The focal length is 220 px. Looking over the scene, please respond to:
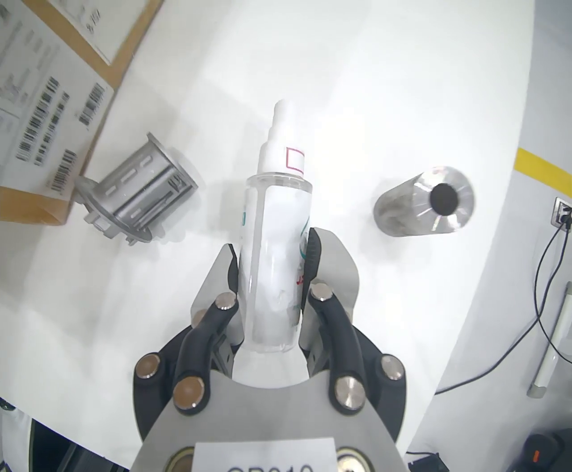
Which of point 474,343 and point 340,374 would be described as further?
point 474,343

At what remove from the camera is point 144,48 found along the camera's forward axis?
7.04 inches

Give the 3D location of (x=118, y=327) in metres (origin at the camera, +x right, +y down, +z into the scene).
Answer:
(-0.135, 0.074, 0.179)

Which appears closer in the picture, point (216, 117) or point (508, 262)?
point (216, 117)

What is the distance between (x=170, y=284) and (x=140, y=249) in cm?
3.9

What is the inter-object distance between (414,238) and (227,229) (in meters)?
0.15

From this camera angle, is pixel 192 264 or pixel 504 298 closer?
pixel 192 264

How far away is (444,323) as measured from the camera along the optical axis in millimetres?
172

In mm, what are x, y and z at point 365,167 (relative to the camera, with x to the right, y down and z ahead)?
(71, -58, 176)

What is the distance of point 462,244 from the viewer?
0.17m

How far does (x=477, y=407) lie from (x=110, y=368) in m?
1.18

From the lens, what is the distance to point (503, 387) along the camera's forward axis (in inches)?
30.05

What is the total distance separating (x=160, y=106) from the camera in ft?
0.59

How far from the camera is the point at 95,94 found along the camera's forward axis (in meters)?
0.16

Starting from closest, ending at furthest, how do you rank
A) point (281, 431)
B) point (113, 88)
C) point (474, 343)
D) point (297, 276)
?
point (281, 431) → point (297, 276) → point (113, 88) → point (474, 343)

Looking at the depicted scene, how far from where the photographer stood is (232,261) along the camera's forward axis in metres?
0.11

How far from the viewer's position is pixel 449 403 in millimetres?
752

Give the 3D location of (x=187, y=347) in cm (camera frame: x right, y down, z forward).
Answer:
(-2.9, 3.4, 6.8)

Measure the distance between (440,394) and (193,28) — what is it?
1.15 meters

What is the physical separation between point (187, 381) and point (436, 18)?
1.057ft

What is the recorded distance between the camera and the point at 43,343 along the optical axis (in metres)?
0.18

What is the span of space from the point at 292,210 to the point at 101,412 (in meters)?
0.24

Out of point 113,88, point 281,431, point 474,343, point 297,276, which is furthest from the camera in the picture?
point 474,343
